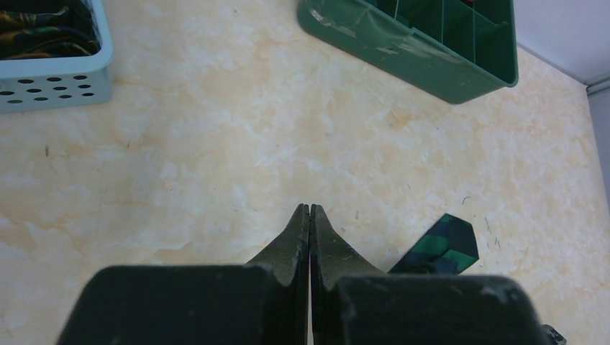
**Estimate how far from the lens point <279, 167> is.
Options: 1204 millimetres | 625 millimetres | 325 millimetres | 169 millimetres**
325 millimetres

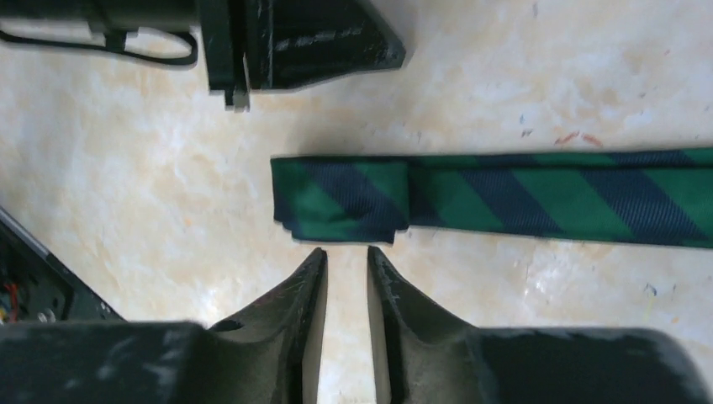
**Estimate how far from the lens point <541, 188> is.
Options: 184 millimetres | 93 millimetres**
184 millimetres

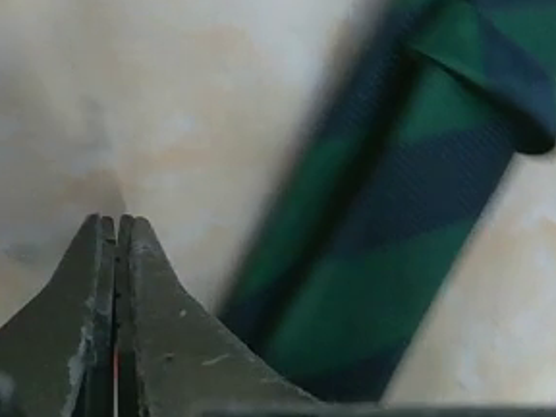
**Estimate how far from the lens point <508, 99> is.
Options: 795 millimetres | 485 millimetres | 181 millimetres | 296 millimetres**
181 millimetres

